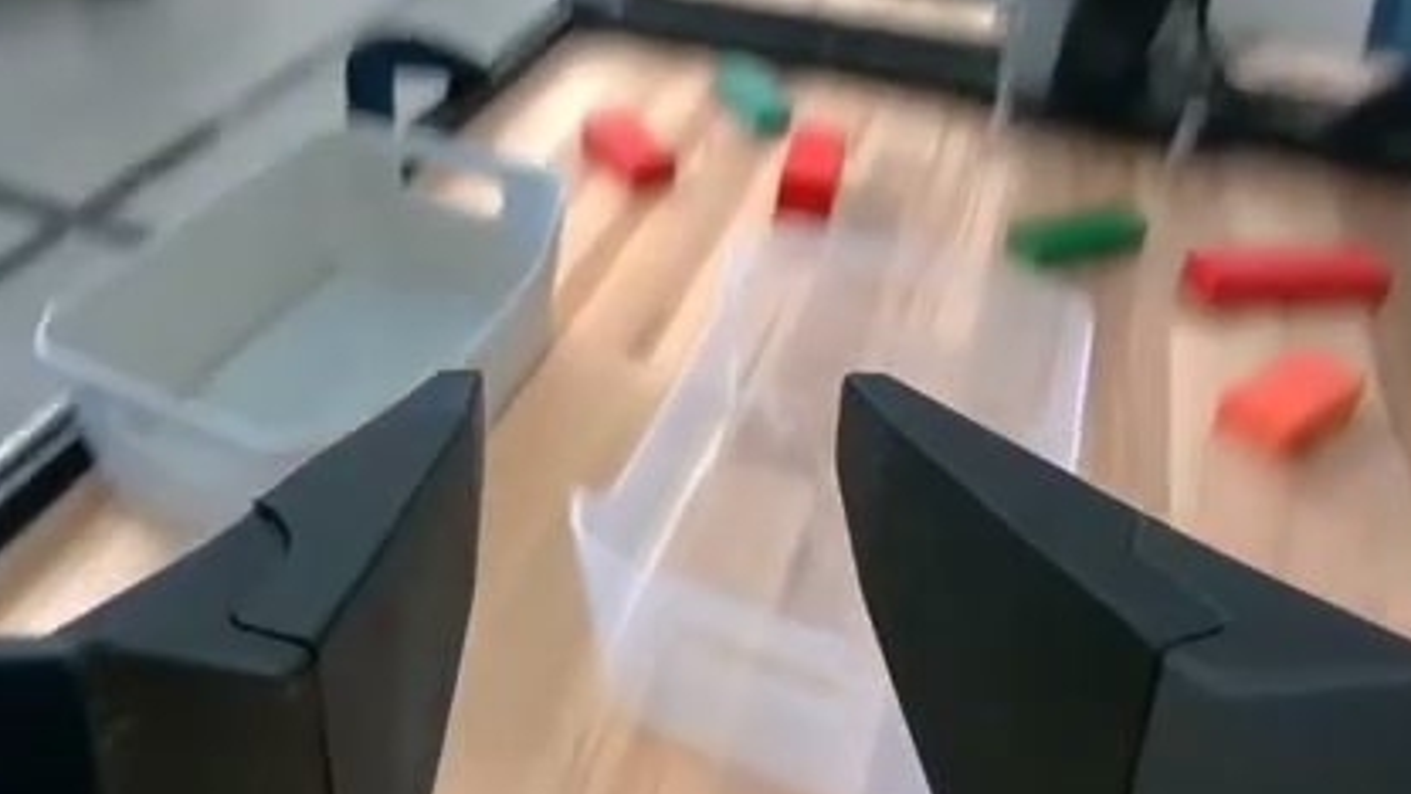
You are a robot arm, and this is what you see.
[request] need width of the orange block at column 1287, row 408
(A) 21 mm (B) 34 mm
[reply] B
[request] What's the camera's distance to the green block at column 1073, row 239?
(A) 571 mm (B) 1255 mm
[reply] A
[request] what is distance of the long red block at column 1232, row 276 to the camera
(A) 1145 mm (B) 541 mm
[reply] B
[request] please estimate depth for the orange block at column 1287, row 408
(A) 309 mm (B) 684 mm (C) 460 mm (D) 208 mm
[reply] C
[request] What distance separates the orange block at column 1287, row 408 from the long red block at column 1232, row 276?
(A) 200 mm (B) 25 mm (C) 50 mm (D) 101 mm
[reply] D
